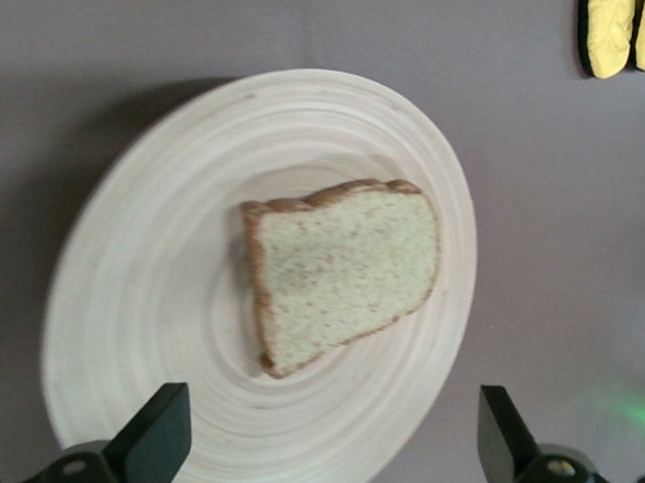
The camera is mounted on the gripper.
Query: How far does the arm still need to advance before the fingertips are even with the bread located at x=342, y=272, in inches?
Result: 6.9 in in the pointing direction.
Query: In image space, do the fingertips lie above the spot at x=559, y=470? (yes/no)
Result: Yes.
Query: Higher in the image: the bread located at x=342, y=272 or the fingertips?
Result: The bread located at x=342, y=272 is higher in the image.
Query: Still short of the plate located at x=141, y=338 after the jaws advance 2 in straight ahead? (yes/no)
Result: yes
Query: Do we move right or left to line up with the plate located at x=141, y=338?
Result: Left.
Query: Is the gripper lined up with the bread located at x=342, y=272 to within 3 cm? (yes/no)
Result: yes
